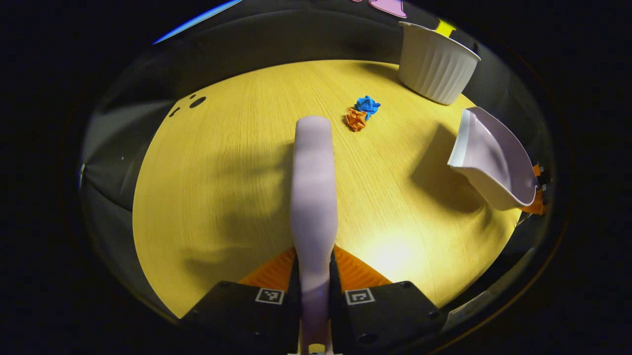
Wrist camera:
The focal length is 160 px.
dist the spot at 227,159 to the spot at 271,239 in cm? Roughly 13.5 cm in a straight line.
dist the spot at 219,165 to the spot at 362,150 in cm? Roughly 19.5 cm in a straight line.
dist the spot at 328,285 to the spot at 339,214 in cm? Roughly 8.6 cm in a straight line.
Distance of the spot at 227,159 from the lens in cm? Around 19.3 cm.
